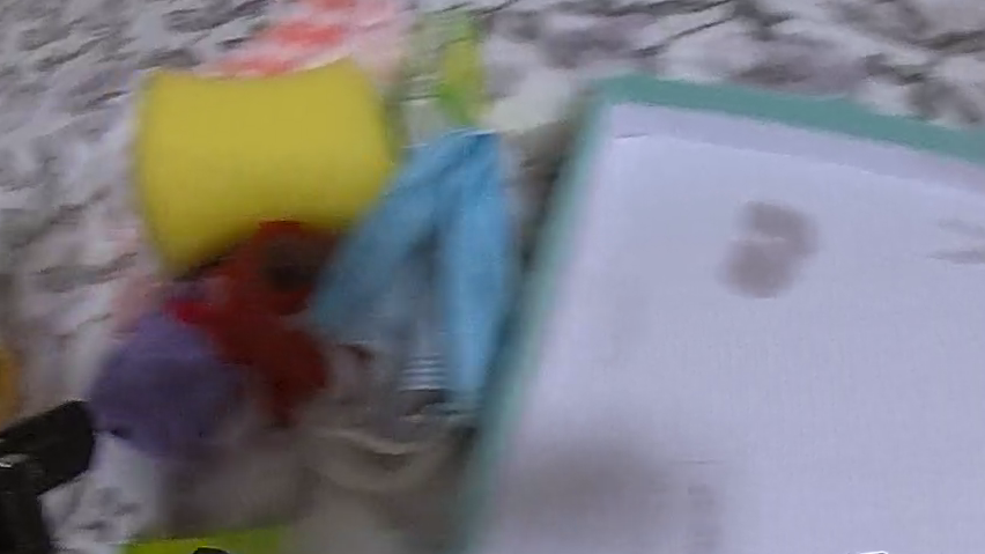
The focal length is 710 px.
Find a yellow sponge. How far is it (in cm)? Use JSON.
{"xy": [235, 156], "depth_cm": 22.2}
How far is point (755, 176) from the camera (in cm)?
25.8
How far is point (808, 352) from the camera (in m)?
0.220
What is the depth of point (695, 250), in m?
0.245
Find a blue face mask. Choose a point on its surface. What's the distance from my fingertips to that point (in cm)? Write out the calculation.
Where the fingertips would meet: pixel (539, 543), depth ~ 12.9 cm
Blue face mask: pixel (415, 287), depth ~ 22.0 cm
Ahead = object depth - fingertip depth = 22.0 - 12.9 = 9.1 cm
Right of the fingertips ~ -3.8 cm
Down from the fingertips ~ -5.5 cm
Distance = sqrt(ahead**2 + right**2 + down**2) = sqrt(9.1**2 + (-3.8)**2 + (-5.5)**2) = 11.3 cm
